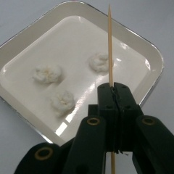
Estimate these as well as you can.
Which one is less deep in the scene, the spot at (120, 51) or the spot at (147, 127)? the spot at (147, 127)
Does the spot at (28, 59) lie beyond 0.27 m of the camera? no
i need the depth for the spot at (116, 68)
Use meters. 0.183 m
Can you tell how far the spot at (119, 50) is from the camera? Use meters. 0.194 m
